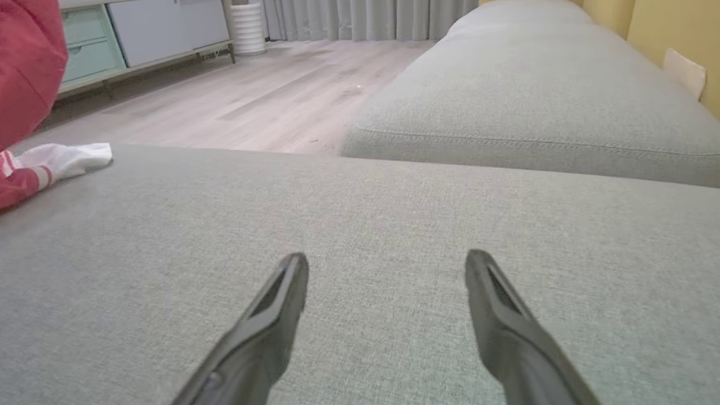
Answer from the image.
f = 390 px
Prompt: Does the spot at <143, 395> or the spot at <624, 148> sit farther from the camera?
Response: the spot at <624, 148>

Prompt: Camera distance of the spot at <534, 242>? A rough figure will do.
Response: 23 centimetres

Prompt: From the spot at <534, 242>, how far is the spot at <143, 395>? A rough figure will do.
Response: 21 centimetres

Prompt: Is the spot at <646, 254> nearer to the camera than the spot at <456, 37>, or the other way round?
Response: the spot at <646, 254>

